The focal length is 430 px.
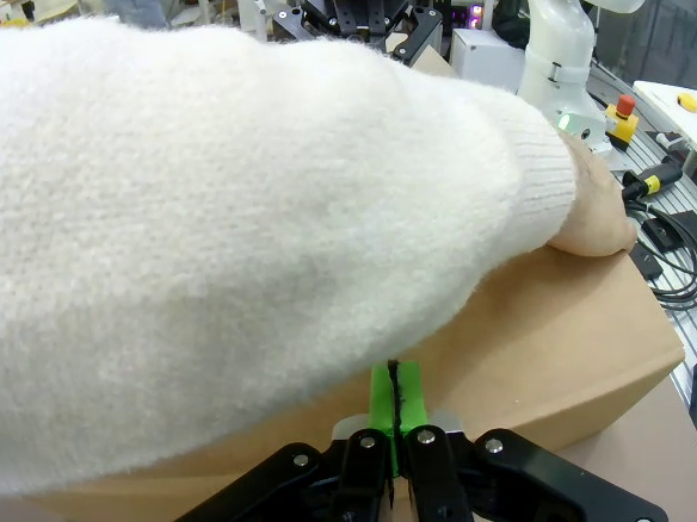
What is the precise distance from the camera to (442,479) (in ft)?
0.264

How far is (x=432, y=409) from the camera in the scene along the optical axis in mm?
163

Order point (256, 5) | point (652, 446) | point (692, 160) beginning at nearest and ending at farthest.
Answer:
1. point (652, 446)
2. point (692, 160)
3. point (256, 5)

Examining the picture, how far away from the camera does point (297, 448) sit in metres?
0.098

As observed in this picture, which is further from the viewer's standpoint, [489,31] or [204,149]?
[489,31]

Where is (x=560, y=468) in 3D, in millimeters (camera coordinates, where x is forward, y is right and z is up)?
(80, 47, -46)

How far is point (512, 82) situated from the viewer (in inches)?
71.89

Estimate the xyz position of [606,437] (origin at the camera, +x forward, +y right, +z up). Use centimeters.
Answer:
(24.2, 17.6, -12.2)

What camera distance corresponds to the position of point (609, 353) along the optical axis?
0.570ft

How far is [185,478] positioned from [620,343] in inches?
7.93

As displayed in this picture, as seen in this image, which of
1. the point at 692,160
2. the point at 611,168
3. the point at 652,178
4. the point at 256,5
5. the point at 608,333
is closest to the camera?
the point at 608,333

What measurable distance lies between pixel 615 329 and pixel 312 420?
0.150 meters

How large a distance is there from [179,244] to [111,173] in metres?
0.017

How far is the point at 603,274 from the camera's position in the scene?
20.6 cm

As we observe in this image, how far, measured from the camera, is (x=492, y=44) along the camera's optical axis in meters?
1.712

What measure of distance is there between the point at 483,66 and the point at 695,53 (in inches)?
78.58

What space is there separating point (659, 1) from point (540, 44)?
310.2 cm

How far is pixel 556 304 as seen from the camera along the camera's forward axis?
195 mm

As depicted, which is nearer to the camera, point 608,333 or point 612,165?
point 608,333

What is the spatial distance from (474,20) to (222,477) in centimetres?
275.6

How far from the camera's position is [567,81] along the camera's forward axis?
0.585 meters

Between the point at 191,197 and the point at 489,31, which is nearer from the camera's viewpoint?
the point at 191,197

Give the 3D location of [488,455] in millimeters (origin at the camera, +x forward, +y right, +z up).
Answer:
(90, 32, -45)
